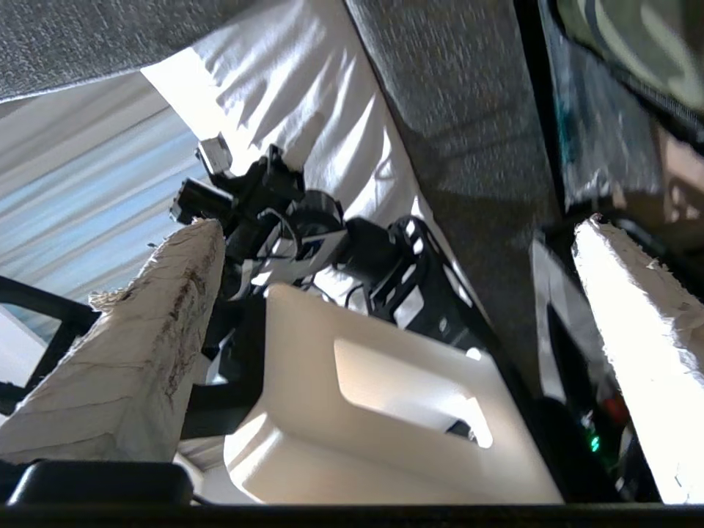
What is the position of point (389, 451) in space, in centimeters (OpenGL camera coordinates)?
(2.3, -11.5, -28.9)

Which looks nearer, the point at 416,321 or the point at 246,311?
the point at 246,311

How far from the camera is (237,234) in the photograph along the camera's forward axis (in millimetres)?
535

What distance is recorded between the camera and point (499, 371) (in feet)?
1.415

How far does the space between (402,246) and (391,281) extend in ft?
0.149

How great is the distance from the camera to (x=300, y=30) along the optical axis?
63.7cm

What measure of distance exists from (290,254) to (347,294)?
12.9 cm

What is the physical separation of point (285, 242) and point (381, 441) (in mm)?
292

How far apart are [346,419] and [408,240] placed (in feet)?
1.147

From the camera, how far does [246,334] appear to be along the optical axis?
295mm

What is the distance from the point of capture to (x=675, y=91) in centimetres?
27.7

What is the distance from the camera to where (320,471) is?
262 millimetres

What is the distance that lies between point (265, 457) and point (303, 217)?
1.040 feet

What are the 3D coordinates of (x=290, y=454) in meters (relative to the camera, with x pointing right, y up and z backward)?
(-0.033, -0.102, -0.254)

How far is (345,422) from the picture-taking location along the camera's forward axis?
0.283 meters

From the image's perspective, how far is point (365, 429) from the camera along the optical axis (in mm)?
289

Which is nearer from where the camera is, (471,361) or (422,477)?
(422,477)

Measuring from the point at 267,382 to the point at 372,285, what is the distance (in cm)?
35.6

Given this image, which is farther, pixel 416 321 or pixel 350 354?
pixel 416 321

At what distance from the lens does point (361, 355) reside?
0.343 m

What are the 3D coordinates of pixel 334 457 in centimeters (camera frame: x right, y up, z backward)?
(-0.9, -10.8, -26.3)
